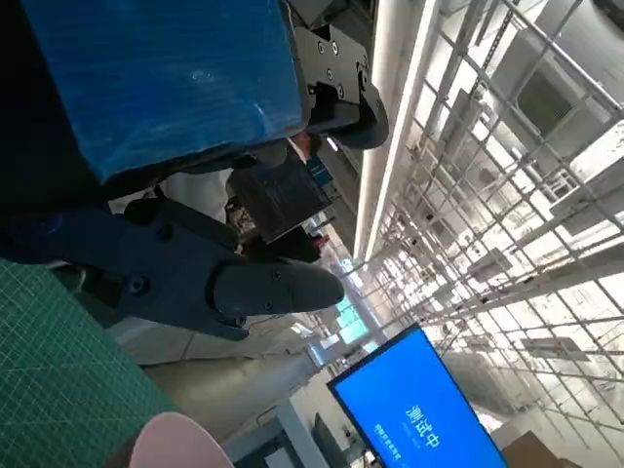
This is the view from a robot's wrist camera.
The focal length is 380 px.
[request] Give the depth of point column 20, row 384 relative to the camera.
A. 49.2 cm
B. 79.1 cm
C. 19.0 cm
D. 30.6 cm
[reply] D
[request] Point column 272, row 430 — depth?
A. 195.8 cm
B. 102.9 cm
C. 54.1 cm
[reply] B
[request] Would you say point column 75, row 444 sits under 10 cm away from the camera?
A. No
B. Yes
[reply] A
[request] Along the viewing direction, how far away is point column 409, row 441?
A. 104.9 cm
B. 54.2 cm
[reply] A
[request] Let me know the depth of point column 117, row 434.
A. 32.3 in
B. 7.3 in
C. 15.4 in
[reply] C
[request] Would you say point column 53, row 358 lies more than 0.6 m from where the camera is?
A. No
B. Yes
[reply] A
